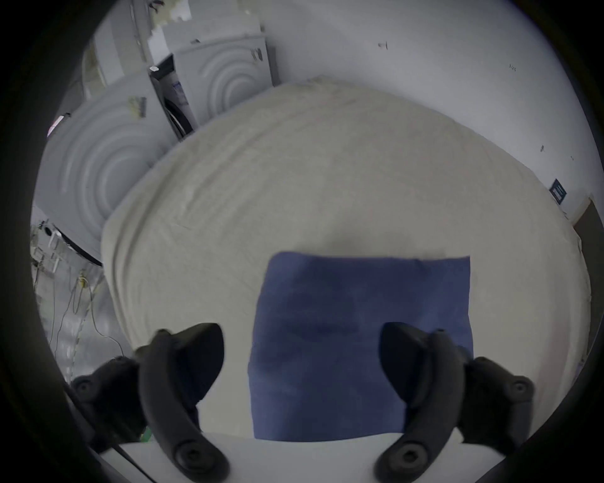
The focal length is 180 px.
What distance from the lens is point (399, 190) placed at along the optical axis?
0.790 feet

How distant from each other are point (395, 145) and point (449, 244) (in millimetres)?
233

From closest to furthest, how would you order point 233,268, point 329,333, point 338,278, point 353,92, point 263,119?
point 329,333 < point 338,278 < point 233,268 < point 263,119 < point 353,92

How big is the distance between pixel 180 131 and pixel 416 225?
878 mm

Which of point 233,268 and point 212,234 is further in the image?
point 212,234

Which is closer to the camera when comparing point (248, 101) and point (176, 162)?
point (176, 162)

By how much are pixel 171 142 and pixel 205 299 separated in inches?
26.41

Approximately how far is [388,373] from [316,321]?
0.310ft

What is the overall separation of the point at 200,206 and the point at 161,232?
3.49 inches

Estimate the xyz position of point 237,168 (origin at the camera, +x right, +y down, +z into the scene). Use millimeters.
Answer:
(-120, -138, 299)

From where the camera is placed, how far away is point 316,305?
0.167 m

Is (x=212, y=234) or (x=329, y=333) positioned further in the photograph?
(x=212, y=234)

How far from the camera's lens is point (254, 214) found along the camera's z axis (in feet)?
0.787

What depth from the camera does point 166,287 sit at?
0.198 meters

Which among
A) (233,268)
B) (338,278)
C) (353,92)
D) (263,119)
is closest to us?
(338,278)

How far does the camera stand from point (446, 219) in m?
0.209

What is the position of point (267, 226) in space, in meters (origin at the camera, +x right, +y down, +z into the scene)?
(-0.046, -0.020, 0.228)

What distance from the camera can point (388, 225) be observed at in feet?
0.698

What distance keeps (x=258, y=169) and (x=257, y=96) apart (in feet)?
1.894

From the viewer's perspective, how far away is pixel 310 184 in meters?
0.257

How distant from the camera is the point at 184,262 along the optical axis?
0.215 metres

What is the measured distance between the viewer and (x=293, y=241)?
0.704 feet

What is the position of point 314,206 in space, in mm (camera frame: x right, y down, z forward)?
(16, -49, 237)
